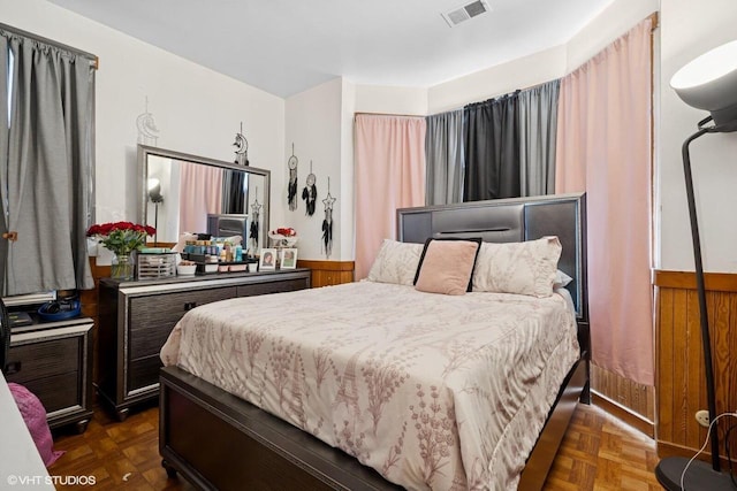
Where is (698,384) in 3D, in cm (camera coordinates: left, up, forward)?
(-159, -67, 164)

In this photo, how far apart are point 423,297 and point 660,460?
4.52 ft

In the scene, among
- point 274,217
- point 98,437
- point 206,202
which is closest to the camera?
point 98,437

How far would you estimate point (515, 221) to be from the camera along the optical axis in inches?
103

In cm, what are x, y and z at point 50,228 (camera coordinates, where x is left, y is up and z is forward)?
(202, 11, 216)

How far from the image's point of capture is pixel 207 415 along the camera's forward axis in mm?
1352

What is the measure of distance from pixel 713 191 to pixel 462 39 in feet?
6.46

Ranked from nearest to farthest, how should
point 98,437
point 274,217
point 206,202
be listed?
point 98,437, point 206,202, point 274,217

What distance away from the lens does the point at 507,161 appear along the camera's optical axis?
9.44 ft

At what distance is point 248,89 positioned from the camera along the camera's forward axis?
3.49 metres

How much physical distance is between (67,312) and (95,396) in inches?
28.0

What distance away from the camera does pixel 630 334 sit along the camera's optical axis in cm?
207

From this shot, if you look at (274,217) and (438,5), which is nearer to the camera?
(438,5)

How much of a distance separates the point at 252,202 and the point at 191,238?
750 mm

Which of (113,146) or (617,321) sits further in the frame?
(113,146)

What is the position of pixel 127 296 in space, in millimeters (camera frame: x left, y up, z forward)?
(1500, -315, 2113)

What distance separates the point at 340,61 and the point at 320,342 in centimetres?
278

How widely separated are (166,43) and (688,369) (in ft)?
13.3

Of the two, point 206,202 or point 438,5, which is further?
point 206,202

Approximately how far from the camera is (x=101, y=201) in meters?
2.48

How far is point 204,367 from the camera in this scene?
1.48 metres

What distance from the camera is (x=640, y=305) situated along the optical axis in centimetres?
202

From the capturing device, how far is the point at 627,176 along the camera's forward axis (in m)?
2.11
